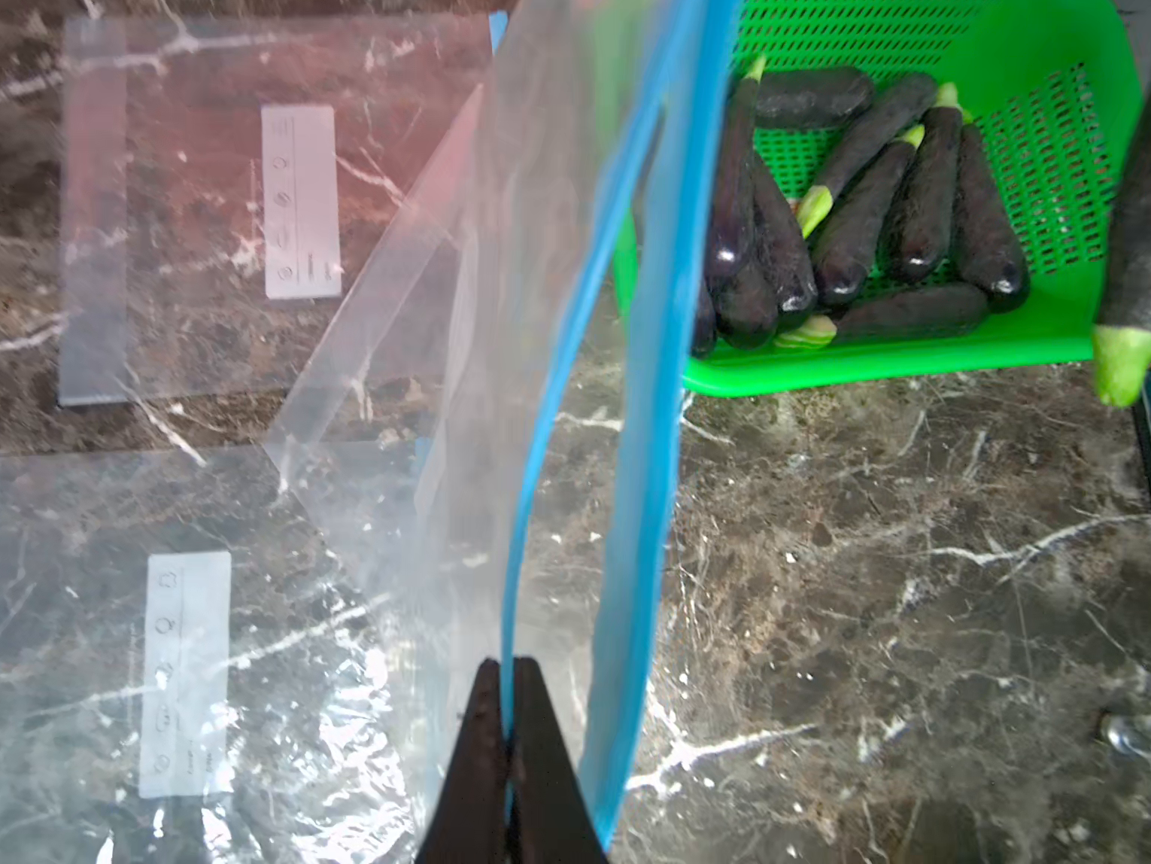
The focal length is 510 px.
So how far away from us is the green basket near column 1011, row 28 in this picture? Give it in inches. 14.9in
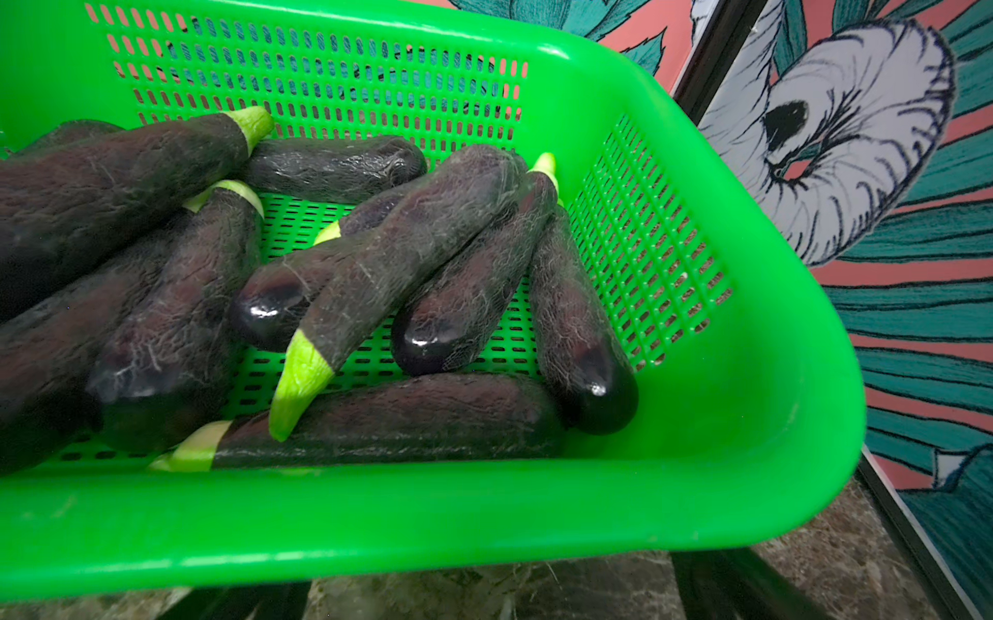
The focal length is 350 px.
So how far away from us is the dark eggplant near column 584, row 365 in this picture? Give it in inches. 5.6in
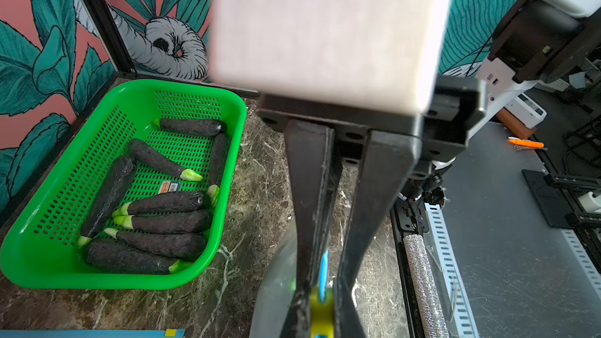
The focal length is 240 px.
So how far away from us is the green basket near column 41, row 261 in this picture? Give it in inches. 13.7in
